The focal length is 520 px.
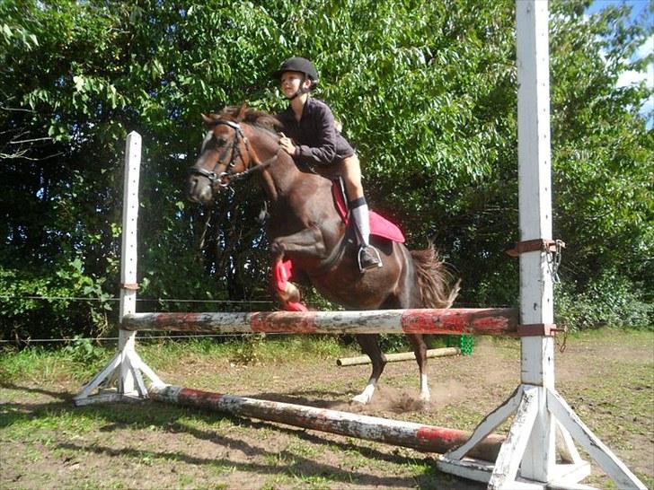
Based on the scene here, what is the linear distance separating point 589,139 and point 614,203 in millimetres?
1383

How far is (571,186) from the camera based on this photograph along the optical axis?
33.3 feet

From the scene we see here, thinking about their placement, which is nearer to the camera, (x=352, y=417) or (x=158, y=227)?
(x=352, y=417)

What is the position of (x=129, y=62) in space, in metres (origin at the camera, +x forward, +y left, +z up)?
(6.51, 2.46, 2.28)

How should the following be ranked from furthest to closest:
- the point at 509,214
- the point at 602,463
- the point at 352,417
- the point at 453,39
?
the point at 509,214
the point at 453,39
the point at 352,417
the point at 602,463

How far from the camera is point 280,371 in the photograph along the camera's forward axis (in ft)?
23.0

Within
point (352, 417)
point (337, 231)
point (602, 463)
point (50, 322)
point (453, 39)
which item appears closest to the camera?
point (602, 463)

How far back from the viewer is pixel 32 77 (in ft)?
20.0

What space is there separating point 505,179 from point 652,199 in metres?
3.15

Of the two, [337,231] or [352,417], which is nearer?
[352,417]

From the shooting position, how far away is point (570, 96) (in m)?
9.59

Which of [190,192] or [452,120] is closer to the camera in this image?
[190,192]

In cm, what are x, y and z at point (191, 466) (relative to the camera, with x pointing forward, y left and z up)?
(291, 75, -124)

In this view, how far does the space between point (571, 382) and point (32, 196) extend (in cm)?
707

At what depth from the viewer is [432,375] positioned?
6723 mm

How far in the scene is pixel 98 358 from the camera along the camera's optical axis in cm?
623

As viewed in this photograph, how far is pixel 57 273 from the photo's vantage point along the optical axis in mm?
6234

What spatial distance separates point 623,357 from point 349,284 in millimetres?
6752

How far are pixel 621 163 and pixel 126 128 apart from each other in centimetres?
914

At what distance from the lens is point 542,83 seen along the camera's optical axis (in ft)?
8.32

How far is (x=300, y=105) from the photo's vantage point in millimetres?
4172

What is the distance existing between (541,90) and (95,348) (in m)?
5.81

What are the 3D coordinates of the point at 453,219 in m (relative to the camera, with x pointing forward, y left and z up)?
(11.23, -2.72, 0.55)
